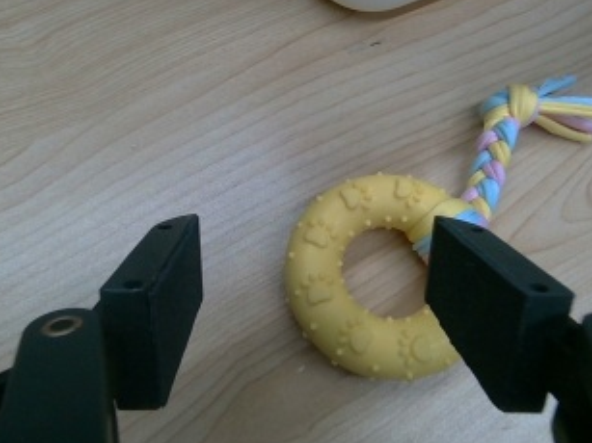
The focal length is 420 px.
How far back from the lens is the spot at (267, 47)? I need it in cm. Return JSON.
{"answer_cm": 18.7}
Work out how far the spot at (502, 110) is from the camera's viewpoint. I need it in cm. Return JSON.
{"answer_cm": 16.9}
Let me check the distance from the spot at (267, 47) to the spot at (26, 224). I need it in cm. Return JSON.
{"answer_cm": 12.3}
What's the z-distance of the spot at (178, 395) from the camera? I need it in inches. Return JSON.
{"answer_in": 5.3}
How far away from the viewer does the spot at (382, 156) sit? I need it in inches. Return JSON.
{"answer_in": 6.8}
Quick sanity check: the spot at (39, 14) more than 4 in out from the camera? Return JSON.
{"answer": true}
